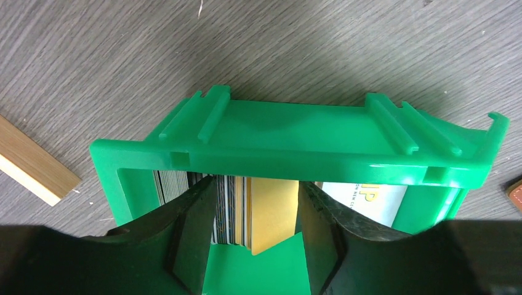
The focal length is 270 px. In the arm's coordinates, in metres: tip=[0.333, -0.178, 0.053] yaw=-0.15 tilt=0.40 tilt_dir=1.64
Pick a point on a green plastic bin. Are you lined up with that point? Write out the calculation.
Green plastic bin: pixel (381, 144)
Where the gripper would land: (257, 176)
Gap right in the image: about 0.053 m
Gap up in the image: about 0.036 m
Image right, in the arm's axes = (cos(yaw), sin(yaw)) = (cos(-0.15), sin(-0.15)) = (0.989, -0.149)
Image up, in the arm's axes = (-sin(yaw), cos(yaw)) = (0.149, 0.989)
Move = gap right * image right + gap up * image up = 0.053 * (0.989, -0.149) + 0.036 * (0.149, 0.989) = (0.058, 0.028) m
Goal = tip + move = (0.333, -0.178) + (0.058, 0.028) = (0.391, -0.150) m
Length of the move = sqrt(0.058^2 + 0.028^2) = 0.064 m
Lined up (within 0.02 m)? 0.064 >= 0.02, so no
